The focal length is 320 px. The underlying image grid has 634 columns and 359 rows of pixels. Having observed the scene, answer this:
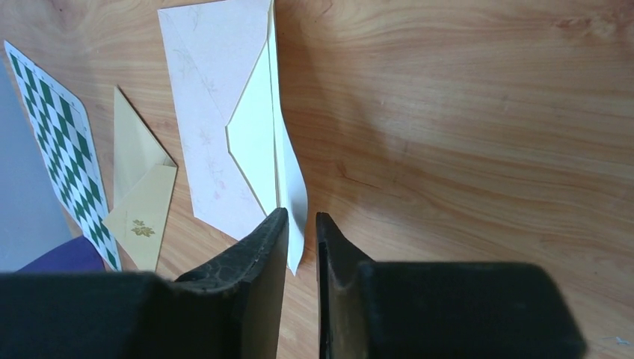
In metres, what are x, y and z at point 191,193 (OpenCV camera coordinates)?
(-0.103, 0.013, 0.270)

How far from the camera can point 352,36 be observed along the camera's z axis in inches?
5.25

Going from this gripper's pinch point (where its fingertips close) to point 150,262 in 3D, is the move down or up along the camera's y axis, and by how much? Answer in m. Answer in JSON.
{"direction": "down", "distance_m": 0.090}

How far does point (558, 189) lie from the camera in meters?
0.104

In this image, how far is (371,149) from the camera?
0.145 m

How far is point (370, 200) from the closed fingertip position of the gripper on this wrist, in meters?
0.034

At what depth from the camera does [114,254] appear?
53.5 cm

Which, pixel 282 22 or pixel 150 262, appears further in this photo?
pixel 150 262

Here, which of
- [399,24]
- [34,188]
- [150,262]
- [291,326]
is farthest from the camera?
[34,188]

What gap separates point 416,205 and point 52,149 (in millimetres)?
685

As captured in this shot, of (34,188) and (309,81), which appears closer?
(309,81)

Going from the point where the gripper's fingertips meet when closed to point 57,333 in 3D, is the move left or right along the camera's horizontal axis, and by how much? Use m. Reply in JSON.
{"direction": "left", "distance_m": 0.018}

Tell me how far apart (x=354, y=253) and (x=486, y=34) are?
0.082m

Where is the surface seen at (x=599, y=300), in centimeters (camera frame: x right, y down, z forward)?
(9.6, 4.1, 10.7)

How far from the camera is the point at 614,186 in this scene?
95mm

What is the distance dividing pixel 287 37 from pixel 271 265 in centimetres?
11.1

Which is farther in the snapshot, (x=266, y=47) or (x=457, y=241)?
(x=266, y=47)

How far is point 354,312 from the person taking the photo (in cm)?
3.8

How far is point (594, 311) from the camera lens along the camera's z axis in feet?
0.357

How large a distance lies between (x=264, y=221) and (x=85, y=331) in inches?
3.87

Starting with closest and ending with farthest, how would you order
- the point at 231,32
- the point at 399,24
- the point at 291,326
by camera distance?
1. the point at 399,24
2. the point at 231,32
3. the point at 291,326

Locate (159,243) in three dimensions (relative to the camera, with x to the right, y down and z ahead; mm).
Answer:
(-176, 75, 364)

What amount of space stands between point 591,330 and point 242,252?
0.123 meters

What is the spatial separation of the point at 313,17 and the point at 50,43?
42.2cm

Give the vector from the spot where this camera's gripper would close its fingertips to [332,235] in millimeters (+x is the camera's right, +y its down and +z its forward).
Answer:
(12, 2, -40)

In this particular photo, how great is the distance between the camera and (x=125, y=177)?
370mm

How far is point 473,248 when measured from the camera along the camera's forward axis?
5.09 inches
